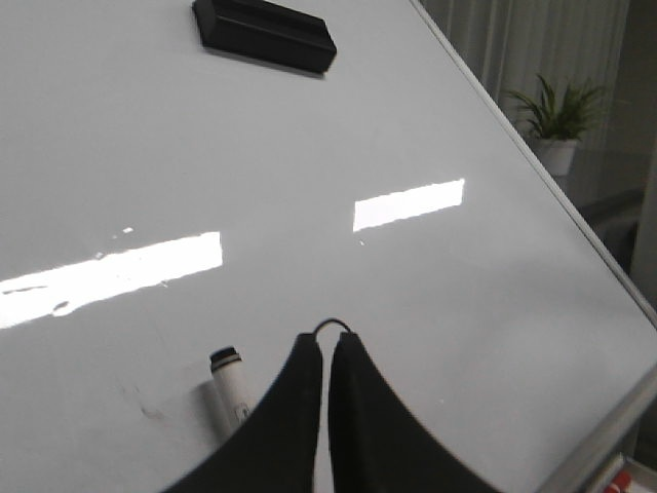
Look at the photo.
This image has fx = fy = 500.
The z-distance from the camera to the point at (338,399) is 10 centimeters.
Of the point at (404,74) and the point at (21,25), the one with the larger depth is the point at (404,74).
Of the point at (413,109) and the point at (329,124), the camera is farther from the point at (413,109).
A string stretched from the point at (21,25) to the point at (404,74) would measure 39 centimeters.
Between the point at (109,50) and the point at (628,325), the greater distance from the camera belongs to the point at (628,325).
